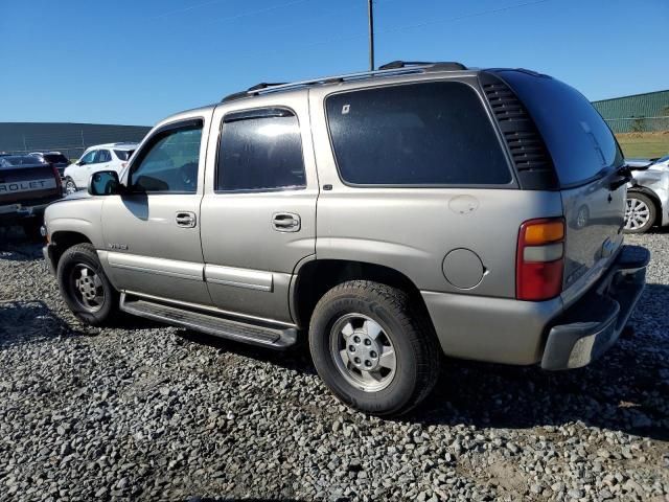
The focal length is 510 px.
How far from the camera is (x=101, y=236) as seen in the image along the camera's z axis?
14.5 feet

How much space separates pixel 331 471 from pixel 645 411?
1897 mm

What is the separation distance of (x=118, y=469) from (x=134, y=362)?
4.49 ft

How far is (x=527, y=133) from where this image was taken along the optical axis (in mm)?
2492

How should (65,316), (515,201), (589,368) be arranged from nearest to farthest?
1. (515,201)
2. (589,368)
3. (65,316)

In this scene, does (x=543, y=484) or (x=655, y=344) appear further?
(x=655, y=344)

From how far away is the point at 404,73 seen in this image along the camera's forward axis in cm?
296

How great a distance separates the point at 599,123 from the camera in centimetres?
344

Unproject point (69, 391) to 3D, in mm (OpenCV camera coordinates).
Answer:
(-1871, 993, 3590)

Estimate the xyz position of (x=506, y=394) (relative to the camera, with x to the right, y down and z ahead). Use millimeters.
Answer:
(1109, 927, 3279)

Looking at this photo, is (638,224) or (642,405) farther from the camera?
(638,224)

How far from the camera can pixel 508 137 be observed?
8.25 ft

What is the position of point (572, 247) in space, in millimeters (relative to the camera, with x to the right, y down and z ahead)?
(1209, -19, 2584)

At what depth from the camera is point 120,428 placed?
10.2ft

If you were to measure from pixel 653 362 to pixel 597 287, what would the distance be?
100 centimetres

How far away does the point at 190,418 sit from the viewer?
317 cm

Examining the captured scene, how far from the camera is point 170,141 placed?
4.07 metres

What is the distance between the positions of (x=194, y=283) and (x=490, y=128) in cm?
238

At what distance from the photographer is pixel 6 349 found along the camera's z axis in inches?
174

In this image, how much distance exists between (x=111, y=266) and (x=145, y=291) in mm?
434

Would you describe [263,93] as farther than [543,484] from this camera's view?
Yes

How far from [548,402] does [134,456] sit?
2475 millimetres

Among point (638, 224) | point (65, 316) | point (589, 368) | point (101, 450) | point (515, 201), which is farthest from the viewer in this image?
point (638, 224)
